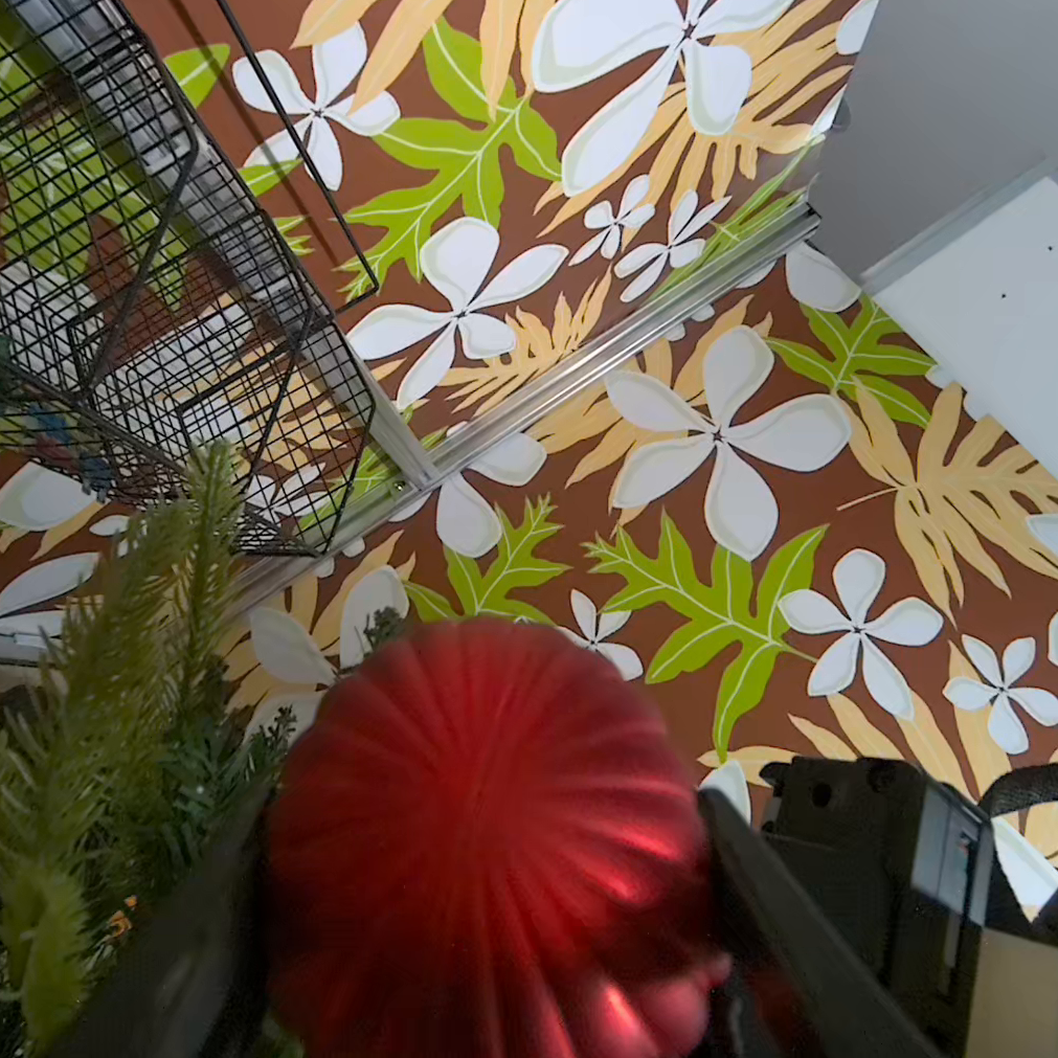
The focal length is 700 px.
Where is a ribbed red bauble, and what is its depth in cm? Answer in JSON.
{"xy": [485, 835], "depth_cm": 7.0}
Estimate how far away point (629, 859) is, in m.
0.071
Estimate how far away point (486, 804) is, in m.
0.072
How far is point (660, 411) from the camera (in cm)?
83.2
